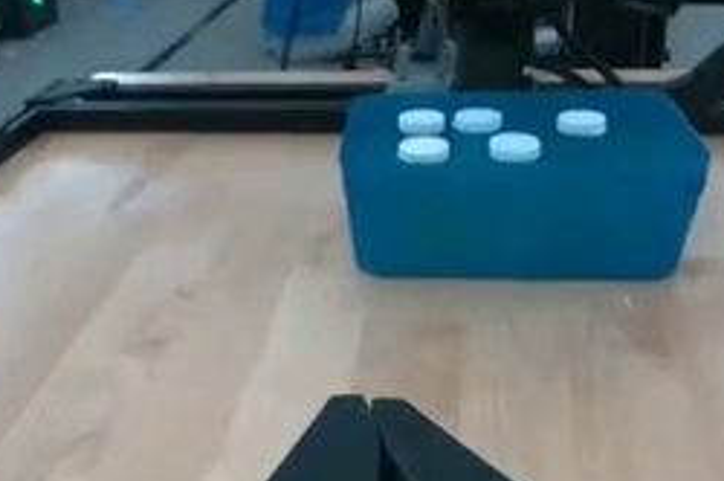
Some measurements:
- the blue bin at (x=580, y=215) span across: 17.3 cm.
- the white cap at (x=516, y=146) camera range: 48.8 cm.
